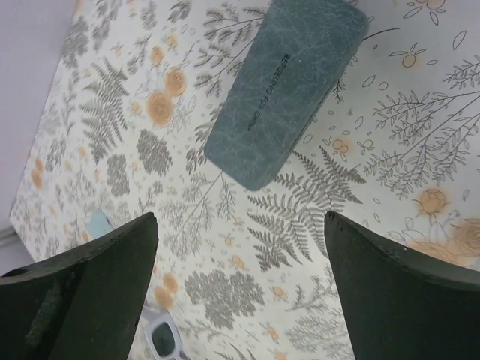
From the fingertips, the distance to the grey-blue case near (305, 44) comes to 0.138 m.
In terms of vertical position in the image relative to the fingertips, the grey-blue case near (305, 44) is further up.
